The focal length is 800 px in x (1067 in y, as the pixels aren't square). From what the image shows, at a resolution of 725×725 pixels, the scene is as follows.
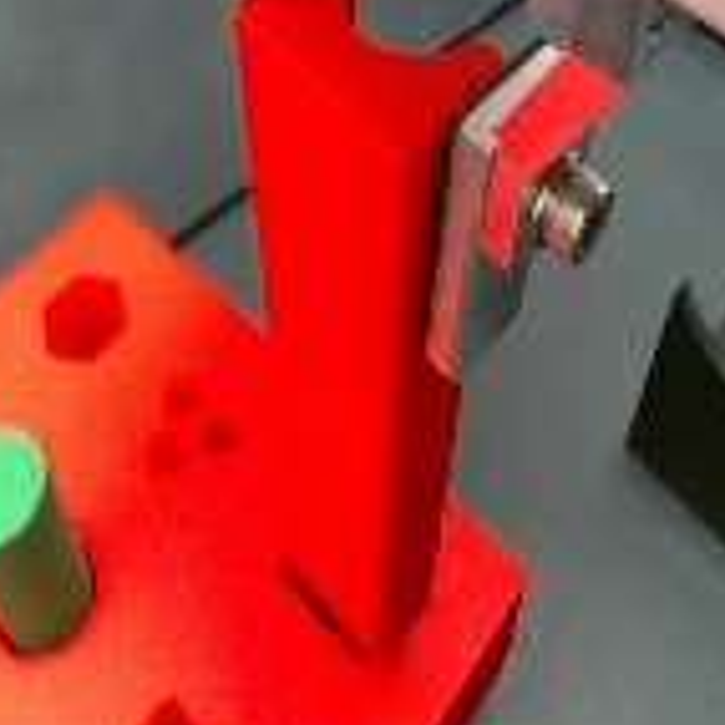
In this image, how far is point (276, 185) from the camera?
0.471 ft

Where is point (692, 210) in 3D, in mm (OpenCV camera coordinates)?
(174, -60, 429)

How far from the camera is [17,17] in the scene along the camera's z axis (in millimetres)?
368

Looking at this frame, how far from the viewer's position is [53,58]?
14.82 inches

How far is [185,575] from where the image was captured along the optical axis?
0.268m

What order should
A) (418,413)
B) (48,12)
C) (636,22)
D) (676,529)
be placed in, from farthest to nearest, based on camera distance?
(48,12)
(676,529)
(418,413)
(636,22)

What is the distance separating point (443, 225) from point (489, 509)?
8.97 inches

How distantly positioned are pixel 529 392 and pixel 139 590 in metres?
0.191

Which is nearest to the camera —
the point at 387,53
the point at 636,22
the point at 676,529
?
the point at 636,22

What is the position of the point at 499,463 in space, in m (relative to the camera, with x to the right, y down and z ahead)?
(0.060, 0.034, 0.351)

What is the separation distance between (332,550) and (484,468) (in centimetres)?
15.4

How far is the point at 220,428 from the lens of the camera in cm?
30.5

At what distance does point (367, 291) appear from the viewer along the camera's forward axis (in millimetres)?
135

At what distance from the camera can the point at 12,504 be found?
224mm

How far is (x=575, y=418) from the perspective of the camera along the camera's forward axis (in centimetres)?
36.3

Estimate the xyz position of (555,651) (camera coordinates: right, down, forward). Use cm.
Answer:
(7.5, 8.4, 30.9)

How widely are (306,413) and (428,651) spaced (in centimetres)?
10.4

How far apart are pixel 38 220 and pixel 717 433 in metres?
0.308

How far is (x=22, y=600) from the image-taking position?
0.772 ft

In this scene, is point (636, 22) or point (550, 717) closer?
point (636, 22)

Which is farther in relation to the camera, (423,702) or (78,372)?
(78,372)

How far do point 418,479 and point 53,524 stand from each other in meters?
0.121

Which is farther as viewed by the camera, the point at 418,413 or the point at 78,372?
the point at 78,372
